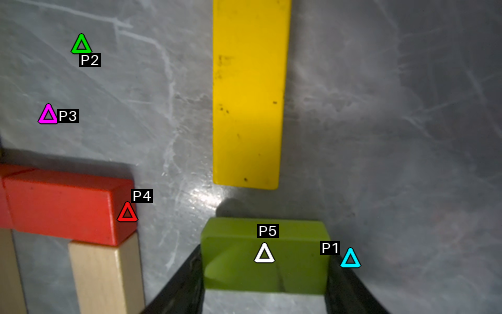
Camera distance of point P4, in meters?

approx. 0.098 m

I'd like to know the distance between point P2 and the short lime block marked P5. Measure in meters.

approx. 0.132 m

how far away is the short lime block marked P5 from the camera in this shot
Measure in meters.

approx. 0.080 m

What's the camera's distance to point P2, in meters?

approx. 0.089 m

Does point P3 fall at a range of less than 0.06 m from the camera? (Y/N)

N

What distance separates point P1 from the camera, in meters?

approx. 0.096 m

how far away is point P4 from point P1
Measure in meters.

approx. 0.125 m

